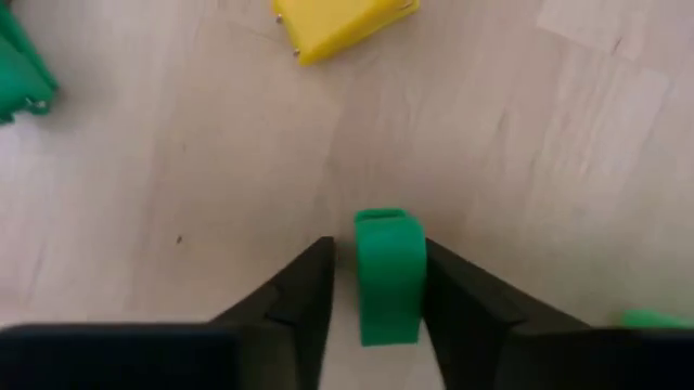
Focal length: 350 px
Checking: how far is the spot at pixel <499, 98> from my camera right now, in m? Reply in plain English. Close to 0.100m.
Distance of the spot at pixel <536, 343> from the lens, in m? Reply in plain English. Its depth is about 0.050m.
What depth would a depth sensor at the camera report for the spot at pixel <220, 251>, in m? Reply in plain English. Maybe 0.102m.
How far away does the wooden table at <163, 195> sit from the point where this was shot, in m? Reply in plain English. I'd say 0.098m.
Quick one: depth of the small green stapler at <388, 276>, in m? Reply in plain English. Depth: 0.084m.
Looking at this photo, what's the depth of the yellow stapler at <342, 24>, in m? Reply in plain English. About 0.086m.
